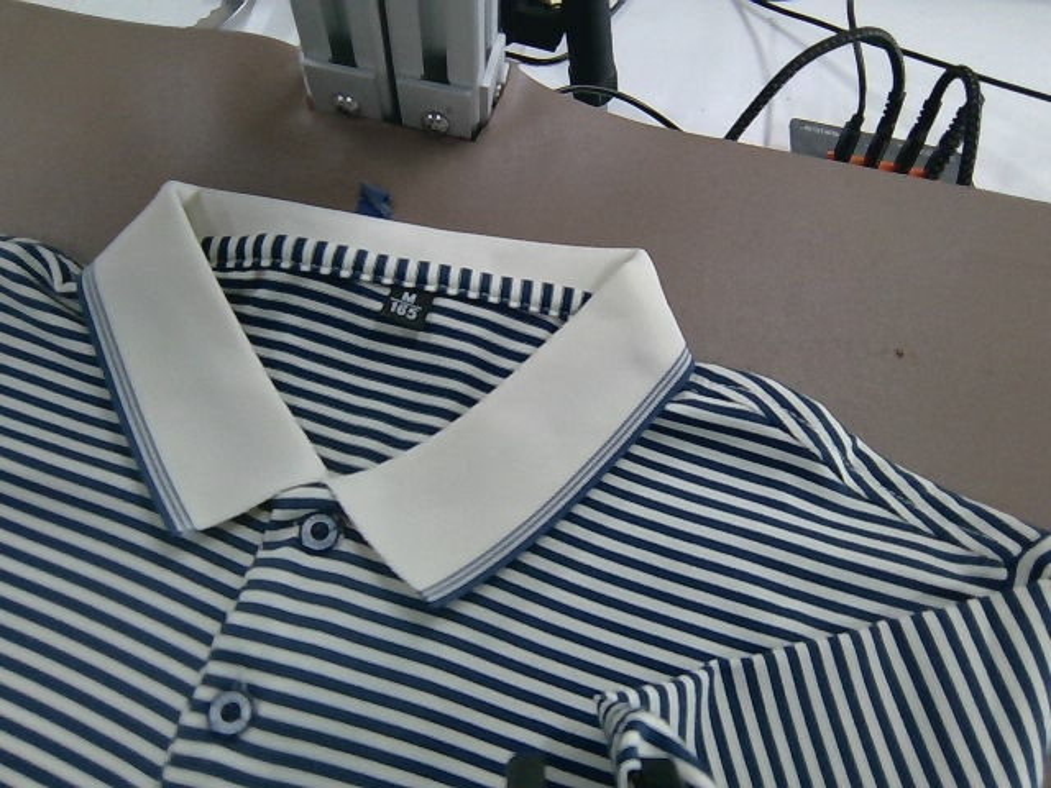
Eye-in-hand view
**Question:** The length of the collar is what?
**Answer:** About 0.16 meters, I think.

